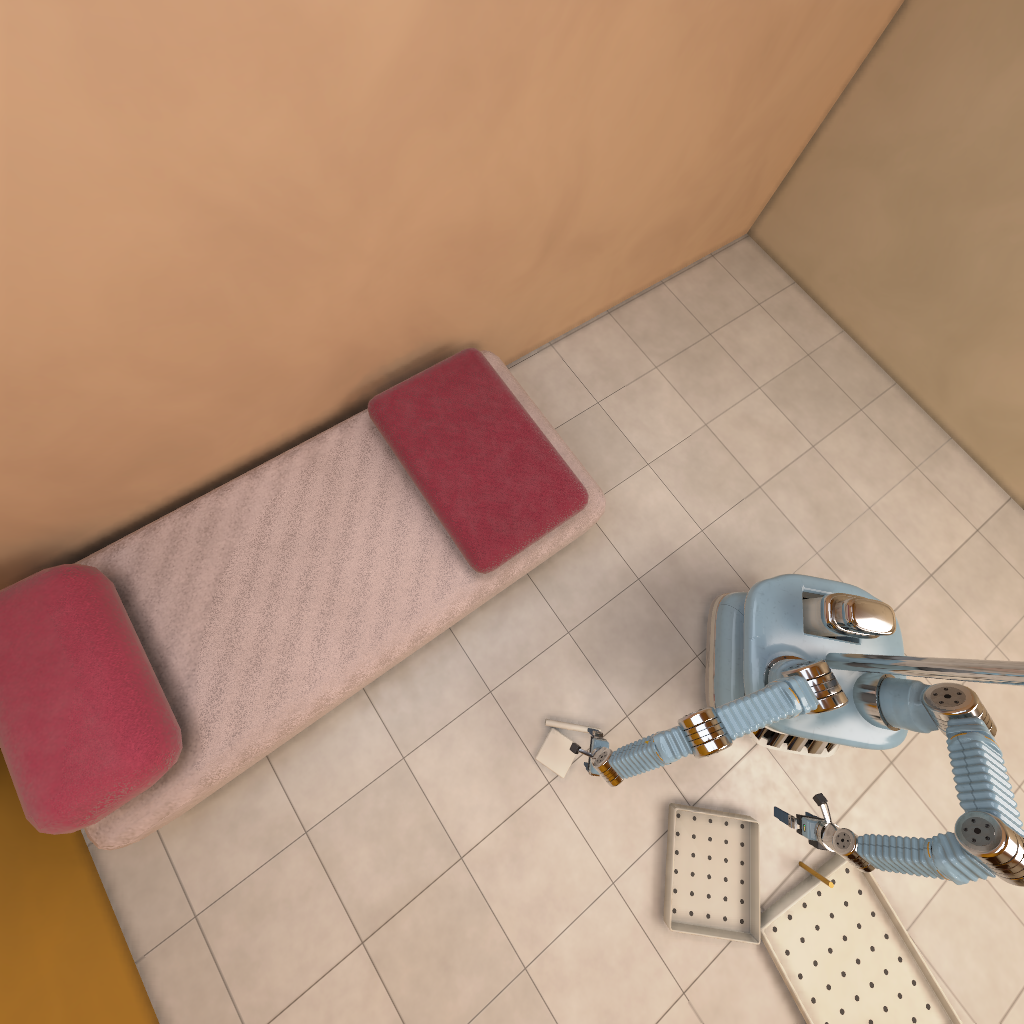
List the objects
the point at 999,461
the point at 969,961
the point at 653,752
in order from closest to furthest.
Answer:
the point at 653,752
the point at 969,961
the point at 999,461

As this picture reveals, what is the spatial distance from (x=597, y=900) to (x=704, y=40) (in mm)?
2534

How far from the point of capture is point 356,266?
1049 mm

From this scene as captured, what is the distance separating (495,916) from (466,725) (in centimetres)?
56.3

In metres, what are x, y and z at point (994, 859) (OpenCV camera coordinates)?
(0.977, 0.704, 0.852)

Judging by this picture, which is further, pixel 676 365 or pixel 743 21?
pixel 676 365

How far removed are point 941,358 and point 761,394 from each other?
768 mm

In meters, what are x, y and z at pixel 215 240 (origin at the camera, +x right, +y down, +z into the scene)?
(-0.578, -0.530, 0.820)

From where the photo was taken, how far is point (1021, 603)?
1.808 m

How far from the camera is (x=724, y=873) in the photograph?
1.421 meters

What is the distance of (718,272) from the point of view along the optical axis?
2.197 metres

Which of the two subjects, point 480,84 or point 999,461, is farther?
point 999,461

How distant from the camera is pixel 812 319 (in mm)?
2161

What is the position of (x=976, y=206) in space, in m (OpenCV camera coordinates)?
(1.736, -1.142, 1.571)

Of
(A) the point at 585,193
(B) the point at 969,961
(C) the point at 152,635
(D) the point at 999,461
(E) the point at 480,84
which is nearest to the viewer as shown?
(E) the point at 480,84

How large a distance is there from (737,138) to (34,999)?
10.673 ft

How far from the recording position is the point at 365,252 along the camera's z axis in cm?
103.2

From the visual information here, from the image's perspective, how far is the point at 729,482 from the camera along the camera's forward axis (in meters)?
1.851

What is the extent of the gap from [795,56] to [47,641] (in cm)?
273.4

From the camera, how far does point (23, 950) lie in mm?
1036

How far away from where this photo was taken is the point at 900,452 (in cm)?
197.6

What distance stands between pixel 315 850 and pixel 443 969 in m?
0.529
